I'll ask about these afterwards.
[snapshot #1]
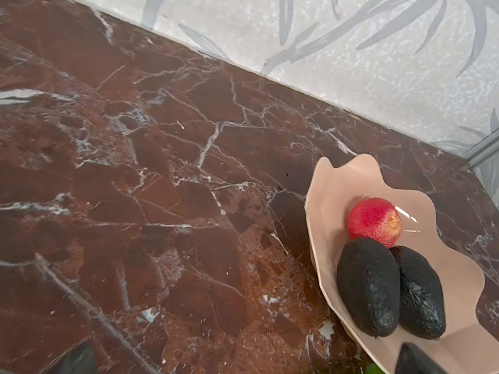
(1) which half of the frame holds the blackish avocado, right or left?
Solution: Right
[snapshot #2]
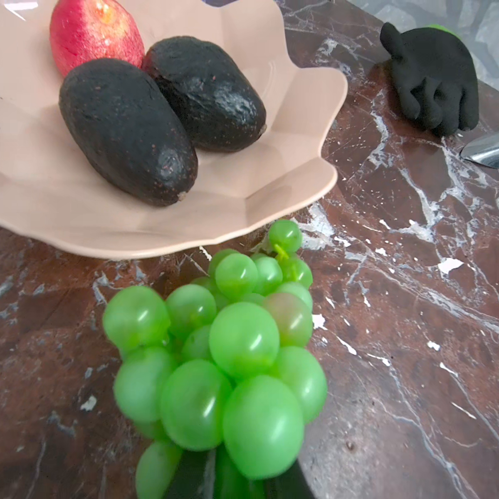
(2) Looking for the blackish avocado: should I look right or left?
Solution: Left
